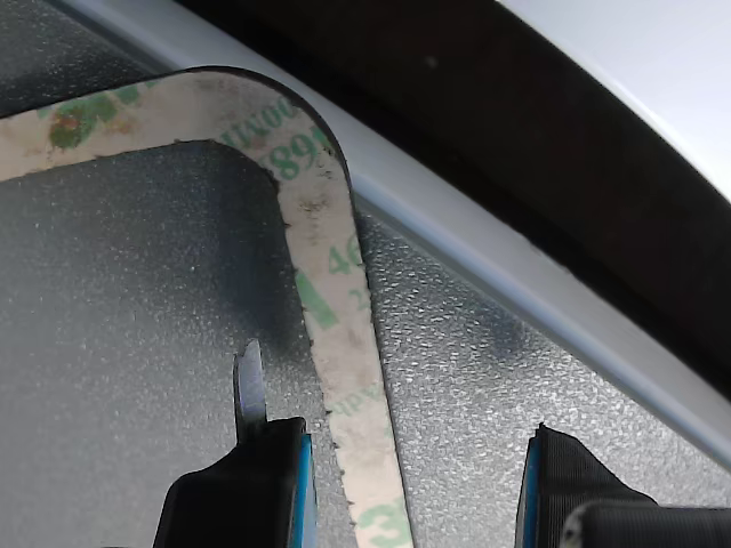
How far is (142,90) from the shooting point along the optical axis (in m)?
0.115

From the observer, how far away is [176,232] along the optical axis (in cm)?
12.9

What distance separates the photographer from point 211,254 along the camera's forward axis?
5.14 inches

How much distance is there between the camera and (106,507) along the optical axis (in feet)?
0.524

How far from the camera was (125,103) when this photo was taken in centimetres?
11.6

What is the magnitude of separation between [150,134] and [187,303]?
0.032 m

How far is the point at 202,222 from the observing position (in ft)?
0.419

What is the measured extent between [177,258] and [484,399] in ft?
0.196

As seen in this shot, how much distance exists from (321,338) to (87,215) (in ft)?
0.152

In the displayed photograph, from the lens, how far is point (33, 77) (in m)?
0.117

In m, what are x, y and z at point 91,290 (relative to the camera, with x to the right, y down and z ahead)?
(-0.052, 0.000, 0.135)

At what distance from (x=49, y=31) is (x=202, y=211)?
0.139 ft

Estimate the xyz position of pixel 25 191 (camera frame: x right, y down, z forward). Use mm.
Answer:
(-63, -18, 126)

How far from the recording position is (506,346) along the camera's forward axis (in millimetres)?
136

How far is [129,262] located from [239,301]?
21 mm

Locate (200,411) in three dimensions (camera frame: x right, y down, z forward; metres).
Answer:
(-0.034, 0.023, 0.145)

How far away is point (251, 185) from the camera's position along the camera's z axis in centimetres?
12.4

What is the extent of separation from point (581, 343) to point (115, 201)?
85 mm
